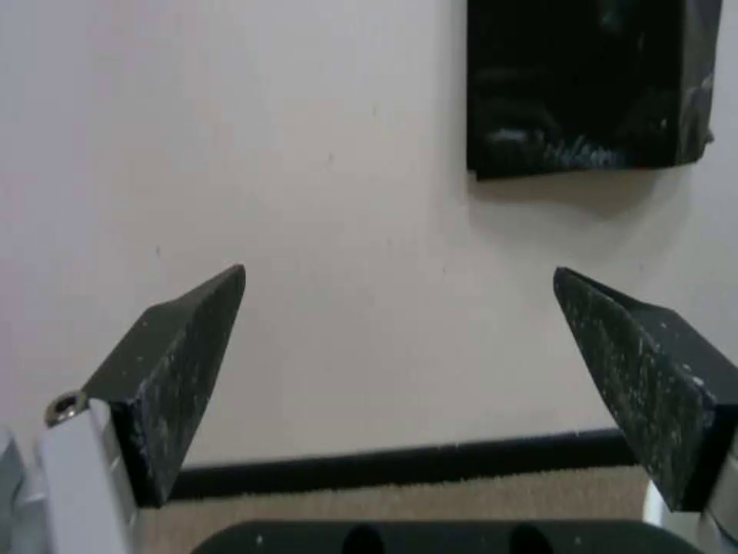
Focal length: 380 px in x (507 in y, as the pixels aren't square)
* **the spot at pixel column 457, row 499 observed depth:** 60.4 centimetres.
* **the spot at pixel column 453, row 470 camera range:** 63.4 centimetres.
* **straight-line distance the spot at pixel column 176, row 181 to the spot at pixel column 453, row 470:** 54.2 centimetres.
